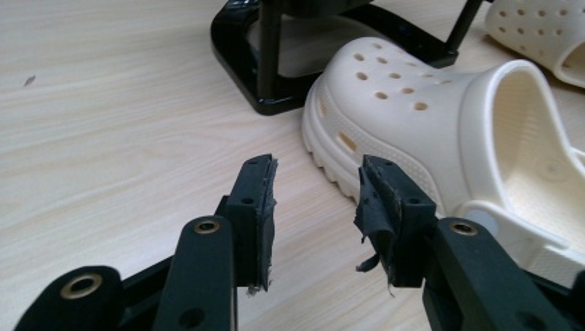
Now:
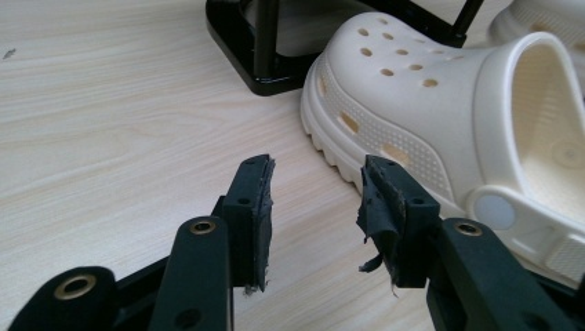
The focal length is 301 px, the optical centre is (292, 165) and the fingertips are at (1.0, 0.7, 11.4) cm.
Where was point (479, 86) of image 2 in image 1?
[464, 110]
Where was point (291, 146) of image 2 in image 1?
[294, 164]
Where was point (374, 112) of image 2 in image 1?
[370, 133]
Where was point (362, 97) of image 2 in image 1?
[358, 118]
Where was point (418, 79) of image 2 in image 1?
[410, 102]
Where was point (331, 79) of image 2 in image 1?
[330, 101]
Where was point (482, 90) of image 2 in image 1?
[466, 114]
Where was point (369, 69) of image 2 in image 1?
[364, 93]
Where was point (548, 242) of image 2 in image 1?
[528, 252]
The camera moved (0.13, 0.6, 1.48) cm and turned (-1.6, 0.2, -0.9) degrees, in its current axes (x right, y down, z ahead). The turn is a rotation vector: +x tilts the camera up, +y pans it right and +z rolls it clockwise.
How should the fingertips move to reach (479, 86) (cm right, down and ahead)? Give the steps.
Same point in image 1: (464, 110)
Lens distortion: small
Without the rotation = (464, 110) rotated by (1.6, -0.2, 0.9) degrees = (464, 104)
Parallax in y = 104 − 86 = 18 px
Pixels from centre = 104 − 165 = -61 px
Depth = (focal length × move down − pixels from centre × move ahead) / parallax = (301 × 0.6 − (-61) × 1.48) / 18 = (180.6 − (-90.28)) / 18 = 270.88 / 18 = 15.0 cm
Right of the camera = (x − centre x) × depth / focal length = (479 − 292) × 15.0 / 301 = 9.3 cm
Down from the camera = (y − centre y) × depth / focal length = (86 − 165) × 15.0 / 301 = -3.9 cm
Offset = (right, down, depth) − fingertips = (9.3, -3.9, 15.0) − (1.0, 0.7, 11.4) = (8.3, -4.6, 3.6) cm
Would closing now pinch that exact spot? no
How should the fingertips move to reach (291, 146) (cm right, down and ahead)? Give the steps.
Same point in image 1: (294, 164)
Lens distortion: small, but the point shifts too little to triangulate reliably
Estimated depth ≈ 21.7 cm
Right of the camera = (x − centre x) × depth / focal length = (291 − 292) × 21.7 / 301 = -0.1 cm
Down from the camera = (y − centre y) × depth / focal length = (146 − 165) × 21.7 / 301 = -1.4 cm
Offset = (right, down, depth) − fingertips = (-0.1, -1.4, 21.7) − (1.0, 0.7, 11.4) = (-1.1, -2.1, 10.3) cm
Would closing now pinch that exact spot? no
